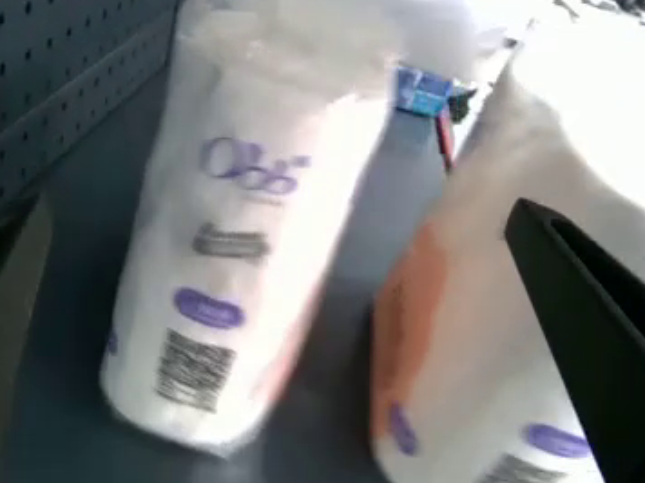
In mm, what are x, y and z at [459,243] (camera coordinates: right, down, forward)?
(52, 1, 241)

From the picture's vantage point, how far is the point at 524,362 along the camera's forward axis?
0.21 m

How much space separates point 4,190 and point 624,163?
31.1cm

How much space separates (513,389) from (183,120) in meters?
0.15

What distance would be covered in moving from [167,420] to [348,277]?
182 millimetres

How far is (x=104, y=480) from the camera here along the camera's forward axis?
0.22m

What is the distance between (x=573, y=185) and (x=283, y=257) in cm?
9.2

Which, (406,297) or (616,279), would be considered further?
(406,297)

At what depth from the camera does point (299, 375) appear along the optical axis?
30.2 centimetres

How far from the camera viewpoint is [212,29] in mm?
164

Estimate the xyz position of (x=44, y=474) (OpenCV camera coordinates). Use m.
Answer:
(-0.108, 0.091, 0.217)

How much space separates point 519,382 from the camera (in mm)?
217

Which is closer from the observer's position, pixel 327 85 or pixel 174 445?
pixel 327 85

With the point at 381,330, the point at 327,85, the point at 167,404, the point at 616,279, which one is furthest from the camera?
the point at 381,330

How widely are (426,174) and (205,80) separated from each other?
1.365 feet

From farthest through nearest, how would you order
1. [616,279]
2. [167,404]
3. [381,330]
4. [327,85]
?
1. [381,330]
2. [167,404]
3. [327,85]
4. [616,279]

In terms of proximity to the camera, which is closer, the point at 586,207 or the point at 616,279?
the point at 616,279

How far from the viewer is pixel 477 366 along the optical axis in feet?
0.74

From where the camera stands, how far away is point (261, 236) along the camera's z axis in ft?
0.61

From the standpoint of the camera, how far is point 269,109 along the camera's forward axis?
0.536ft

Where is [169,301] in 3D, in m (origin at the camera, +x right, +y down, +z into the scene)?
(-0.054, 0.021, 0.202)

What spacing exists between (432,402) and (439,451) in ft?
0.06

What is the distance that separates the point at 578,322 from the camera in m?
0.11
